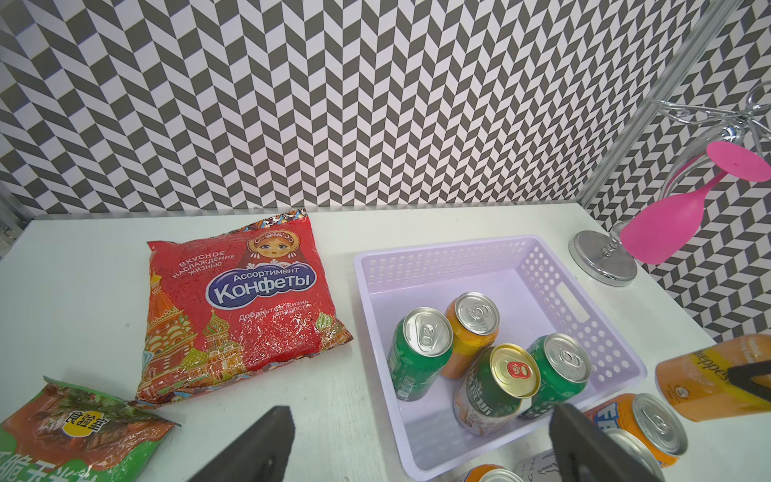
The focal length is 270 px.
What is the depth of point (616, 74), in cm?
57.7
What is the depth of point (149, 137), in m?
0.397
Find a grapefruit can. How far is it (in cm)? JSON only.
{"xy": [472, 315], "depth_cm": 31.8}
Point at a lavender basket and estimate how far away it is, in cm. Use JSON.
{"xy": [510, 268], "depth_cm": 54.6}
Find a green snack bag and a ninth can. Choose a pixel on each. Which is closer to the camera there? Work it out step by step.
Green snack bag: at (100, 446), depth ≈ 23.6 cm
Ninth can: at (502, 380), depth ≈ 27.5 cm
Depths: 23.6 < 27.5
Closer to the camera: green snack bag
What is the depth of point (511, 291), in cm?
51.2
